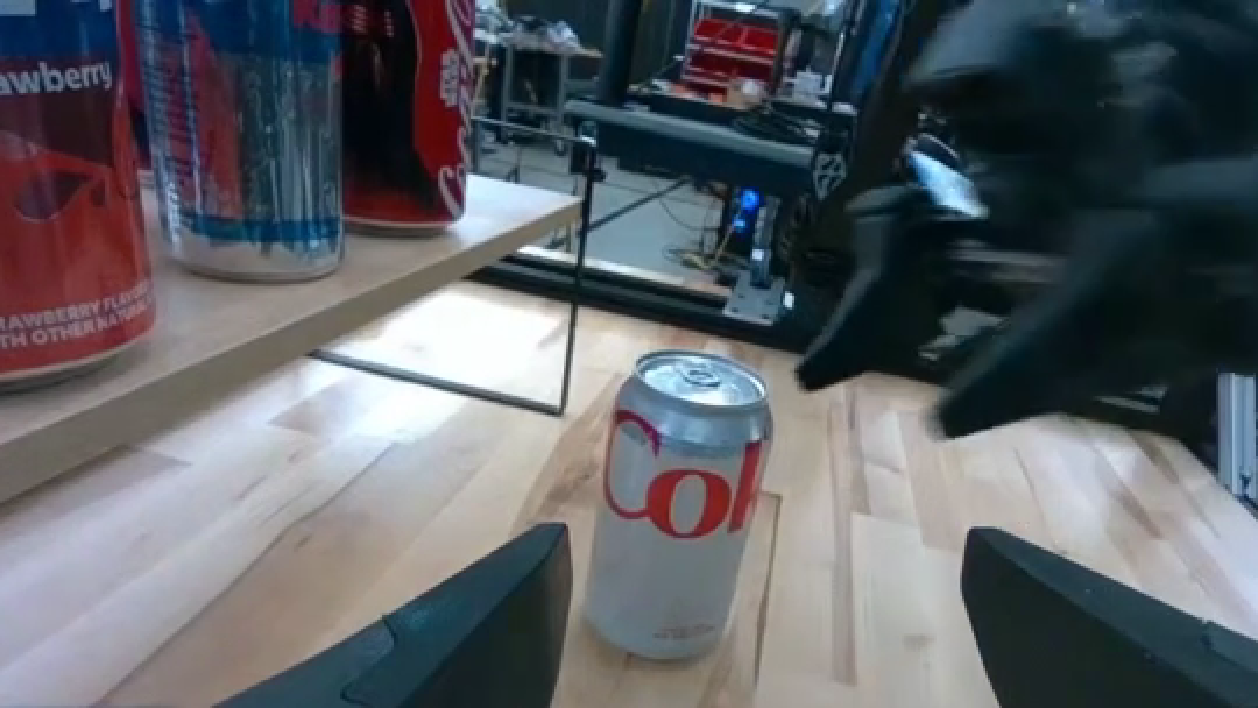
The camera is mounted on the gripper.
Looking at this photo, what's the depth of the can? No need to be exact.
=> 29 centimetres
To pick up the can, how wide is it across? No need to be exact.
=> 6 centimetres
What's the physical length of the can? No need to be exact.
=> 13 centimetres
